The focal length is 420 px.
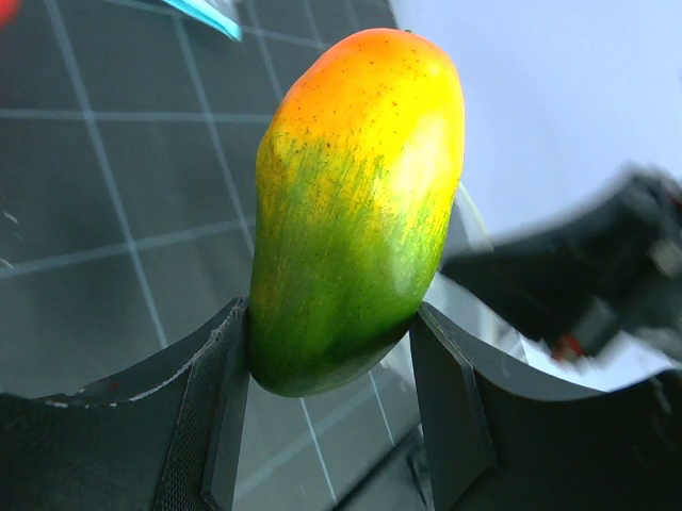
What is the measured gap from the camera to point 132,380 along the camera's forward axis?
0.078m

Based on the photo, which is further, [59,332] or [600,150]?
[600,150]

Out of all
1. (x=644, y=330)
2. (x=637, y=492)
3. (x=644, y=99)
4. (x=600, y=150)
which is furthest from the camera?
(x=600, y=150)

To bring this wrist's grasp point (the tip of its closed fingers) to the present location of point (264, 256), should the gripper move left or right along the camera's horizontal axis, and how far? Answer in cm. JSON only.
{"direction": "left", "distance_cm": 1.9}

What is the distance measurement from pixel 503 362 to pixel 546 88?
71.0cm

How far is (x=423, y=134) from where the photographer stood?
4.27 inches

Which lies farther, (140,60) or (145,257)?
(140,60)

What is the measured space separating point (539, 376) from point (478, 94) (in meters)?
0.749

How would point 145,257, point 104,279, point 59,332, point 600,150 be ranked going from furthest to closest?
1. point 600,150
2. point 145,257
3. point 104,279
4. point 59,332

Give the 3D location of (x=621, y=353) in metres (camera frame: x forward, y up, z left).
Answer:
(0.689, -0.160, -0.466)

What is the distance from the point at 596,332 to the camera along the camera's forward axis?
212 millimetres

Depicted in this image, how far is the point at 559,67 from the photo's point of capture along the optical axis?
0.645 metres

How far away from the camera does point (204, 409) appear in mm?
90

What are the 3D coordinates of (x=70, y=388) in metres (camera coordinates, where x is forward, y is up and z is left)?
(0.275, -0.087, 0.180)

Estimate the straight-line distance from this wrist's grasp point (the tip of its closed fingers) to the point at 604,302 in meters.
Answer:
0.146

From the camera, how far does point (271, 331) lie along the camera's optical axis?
0.124 m

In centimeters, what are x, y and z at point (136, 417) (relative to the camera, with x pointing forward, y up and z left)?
(6.0, -2.3, 3.0)

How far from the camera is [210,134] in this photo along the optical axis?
1.319 ft

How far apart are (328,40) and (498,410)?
0.607 metres

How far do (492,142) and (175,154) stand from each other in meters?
0.561

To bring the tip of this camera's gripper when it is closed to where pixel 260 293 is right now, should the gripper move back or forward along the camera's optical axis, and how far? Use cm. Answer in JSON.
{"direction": "back", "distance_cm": 2.4}

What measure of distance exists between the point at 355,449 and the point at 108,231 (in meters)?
0.320

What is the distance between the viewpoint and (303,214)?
0.112 meters

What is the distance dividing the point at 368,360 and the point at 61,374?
0.243 m

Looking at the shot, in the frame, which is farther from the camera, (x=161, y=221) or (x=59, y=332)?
(x=161, y=221)

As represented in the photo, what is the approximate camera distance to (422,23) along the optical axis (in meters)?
0.767

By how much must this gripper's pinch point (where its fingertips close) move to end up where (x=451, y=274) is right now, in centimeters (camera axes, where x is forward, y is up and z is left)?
(12.2, 0.8, -7.4)
